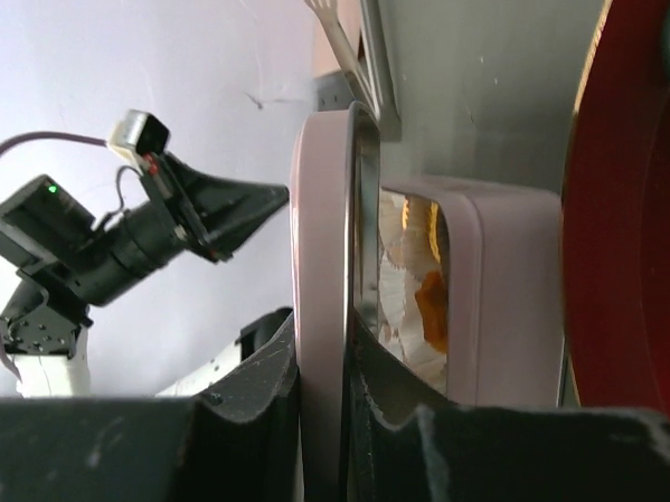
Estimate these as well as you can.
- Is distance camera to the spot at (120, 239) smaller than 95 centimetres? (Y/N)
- Y.
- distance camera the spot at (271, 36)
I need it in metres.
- About 0.712 metres.
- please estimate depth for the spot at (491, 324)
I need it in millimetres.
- About 182 millimetres.
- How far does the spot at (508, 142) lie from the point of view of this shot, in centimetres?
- About 22.7 centimetres.
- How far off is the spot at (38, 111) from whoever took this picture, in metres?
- About 0.680 metres.
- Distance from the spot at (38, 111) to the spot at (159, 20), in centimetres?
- About 23.6 centimetres.
